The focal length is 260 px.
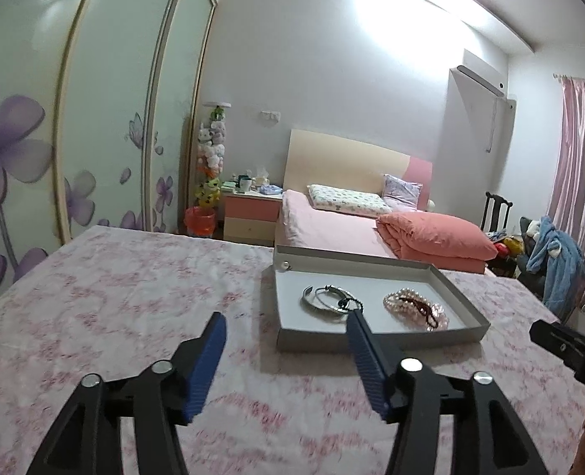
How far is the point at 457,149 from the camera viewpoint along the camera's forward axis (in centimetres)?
233.6

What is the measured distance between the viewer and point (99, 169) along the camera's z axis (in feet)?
2.908

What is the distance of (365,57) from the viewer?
6.397 ft

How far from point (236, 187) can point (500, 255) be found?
247.1cm

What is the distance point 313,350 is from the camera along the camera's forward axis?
0.260m

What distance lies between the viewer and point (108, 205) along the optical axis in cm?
101.4

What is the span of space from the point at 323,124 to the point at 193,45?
1344 millimetres

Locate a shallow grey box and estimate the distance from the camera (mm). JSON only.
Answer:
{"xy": [413, 340], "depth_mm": 272}

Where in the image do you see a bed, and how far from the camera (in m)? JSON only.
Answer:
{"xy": [329, 226], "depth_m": 1.648}

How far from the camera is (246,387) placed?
0.682 feet

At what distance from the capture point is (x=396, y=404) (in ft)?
0.192

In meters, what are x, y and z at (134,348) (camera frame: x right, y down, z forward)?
(-0.165, 0.114, 0.215)

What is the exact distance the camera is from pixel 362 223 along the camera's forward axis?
1.825 metres

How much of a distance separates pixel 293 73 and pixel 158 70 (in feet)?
4.123

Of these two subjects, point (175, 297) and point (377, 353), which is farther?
point (175, 297)

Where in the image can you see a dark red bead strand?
(417, 307)

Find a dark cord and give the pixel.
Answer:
(344, 303)

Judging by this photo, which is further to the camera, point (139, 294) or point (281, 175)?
point (281, 175)

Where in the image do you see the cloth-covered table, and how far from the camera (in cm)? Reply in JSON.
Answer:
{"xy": [119, 296], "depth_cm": 28.2}

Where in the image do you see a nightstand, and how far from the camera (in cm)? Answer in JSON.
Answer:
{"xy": [251, 212], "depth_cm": 206.1}

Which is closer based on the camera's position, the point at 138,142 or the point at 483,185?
the point at 138,142

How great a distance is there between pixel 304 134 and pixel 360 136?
1.790 ft

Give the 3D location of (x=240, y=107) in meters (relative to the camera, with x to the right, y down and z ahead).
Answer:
(-0.452, -1.158, 2.049)
